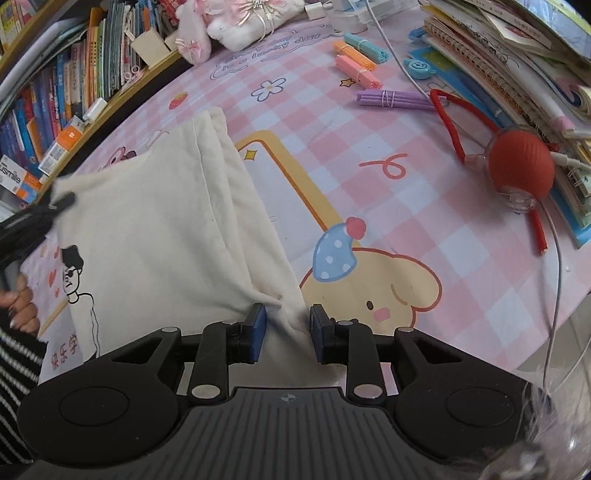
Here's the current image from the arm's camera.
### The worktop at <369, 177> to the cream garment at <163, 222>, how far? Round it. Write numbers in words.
Sixteen centimetres

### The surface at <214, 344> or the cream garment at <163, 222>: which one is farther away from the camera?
The cream garment at <163, 222>

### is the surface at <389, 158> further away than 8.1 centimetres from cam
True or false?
True

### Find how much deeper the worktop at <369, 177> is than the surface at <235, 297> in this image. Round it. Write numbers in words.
Three centimetres

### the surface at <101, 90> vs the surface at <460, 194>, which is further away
The surface at <101, 90>

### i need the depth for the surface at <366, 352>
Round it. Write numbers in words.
Eight centimetres

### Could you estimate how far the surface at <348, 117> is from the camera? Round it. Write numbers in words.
Twenty-two centimetres

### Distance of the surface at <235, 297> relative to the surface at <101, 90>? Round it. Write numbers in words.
Fifty-eight centimetres

